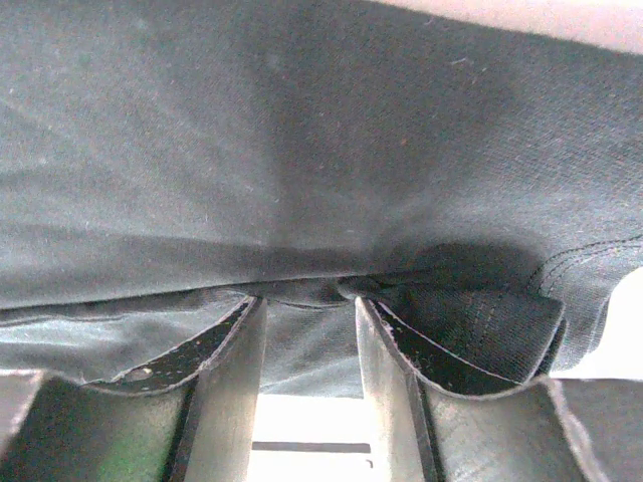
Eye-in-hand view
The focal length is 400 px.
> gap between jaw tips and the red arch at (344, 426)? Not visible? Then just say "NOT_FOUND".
NOT_FOUND
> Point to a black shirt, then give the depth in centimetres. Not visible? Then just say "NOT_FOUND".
(302, 130), 9.7 cm
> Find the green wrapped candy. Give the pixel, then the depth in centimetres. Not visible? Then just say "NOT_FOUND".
NOT_FOUND
